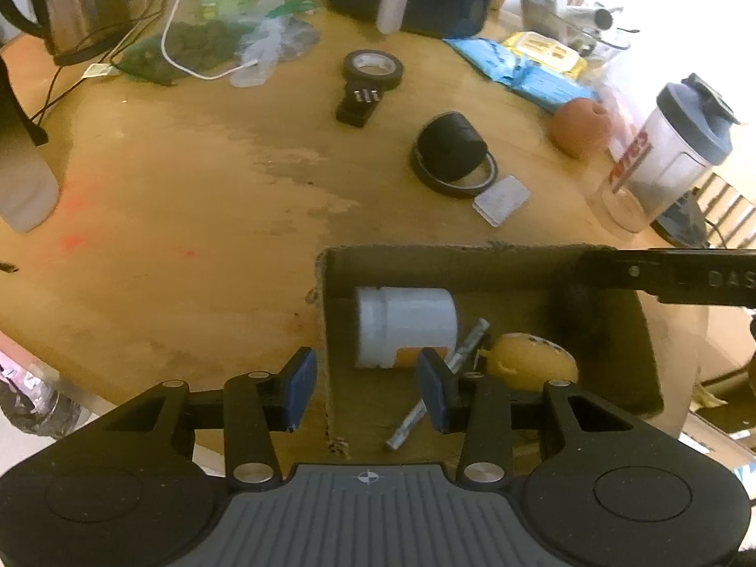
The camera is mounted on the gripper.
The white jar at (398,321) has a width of 6.2 cm.
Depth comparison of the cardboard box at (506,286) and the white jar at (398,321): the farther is the cardboard box.
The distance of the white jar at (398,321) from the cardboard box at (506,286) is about 11.6 cm.
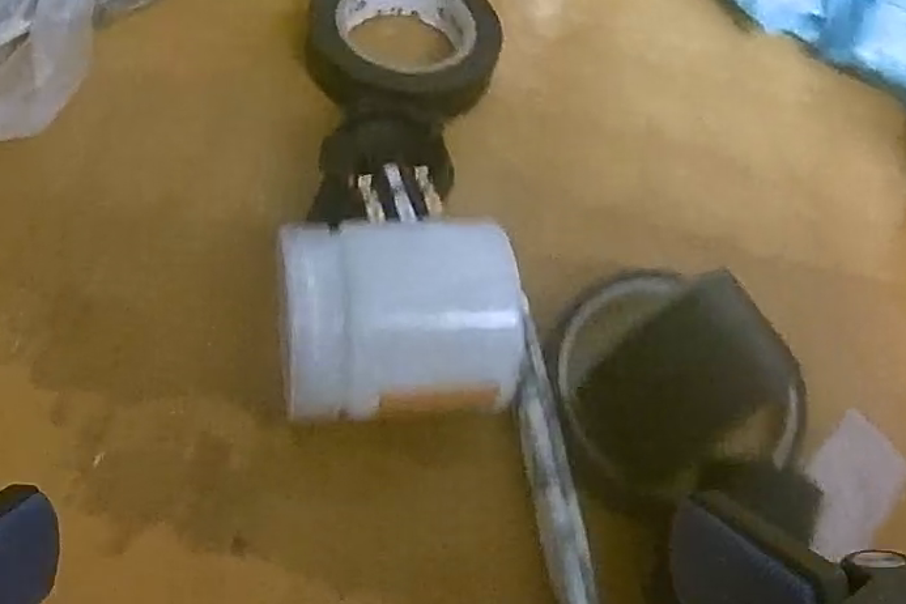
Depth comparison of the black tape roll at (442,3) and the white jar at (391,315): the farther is the black tape roll.
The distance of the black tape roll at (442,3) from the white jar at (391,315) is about 16.6 cm.
